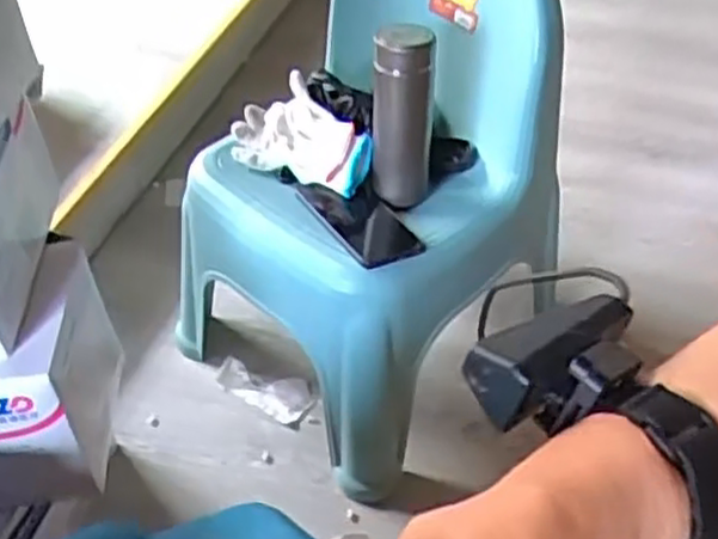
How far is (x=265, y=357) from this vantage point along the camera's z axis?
1164 mm

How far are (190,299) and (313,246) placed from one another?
252 millimetres

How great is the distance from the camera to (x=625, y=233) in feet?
4.347

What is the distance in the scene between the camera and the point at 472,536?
0.268 metres

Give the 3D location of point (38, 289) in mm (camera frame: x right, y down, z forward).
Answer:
(-313, 20, 857)

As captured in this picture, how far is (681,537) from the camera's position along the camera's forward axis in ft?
0.986

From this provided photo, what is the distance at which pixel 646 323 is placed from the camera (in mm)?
1319

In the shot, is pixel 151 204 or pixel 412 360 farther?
pixel 151 204

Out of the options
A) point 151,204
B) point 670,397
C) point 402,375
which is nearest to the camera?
point 670,397

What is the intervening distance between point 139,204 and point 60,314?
1.863 ft

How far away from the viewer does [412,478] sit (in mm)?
1051

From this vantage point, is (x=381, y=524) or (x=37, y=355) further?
(x=381, y=524)

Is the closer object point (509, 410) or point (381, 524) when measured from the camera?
point (509, 410)

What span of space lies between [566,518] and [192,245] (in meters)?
0.773

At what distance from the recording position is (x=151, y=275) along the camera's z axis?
1308 mm

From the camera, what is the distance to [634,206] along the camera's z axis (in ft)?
4.497

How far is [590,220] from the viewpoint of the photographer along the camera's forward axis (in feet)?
4.339

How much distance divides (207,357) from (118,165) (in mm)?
312

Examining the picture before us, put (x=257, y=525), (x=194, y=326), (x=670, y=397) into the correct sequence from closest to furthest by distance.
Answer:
(x=670, y=397), (x=257, y=525), (x=194, y=326)

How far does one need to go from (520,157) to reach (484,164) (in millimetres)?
40

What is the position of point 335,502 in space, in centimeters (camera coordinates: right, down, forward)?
(-2.8, 26.8, 102.1)

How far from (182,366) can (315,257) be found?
0.388 meters

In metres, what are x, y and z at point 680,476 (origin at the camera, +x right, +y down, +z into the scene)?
(0.109, 0.070, 0.303)
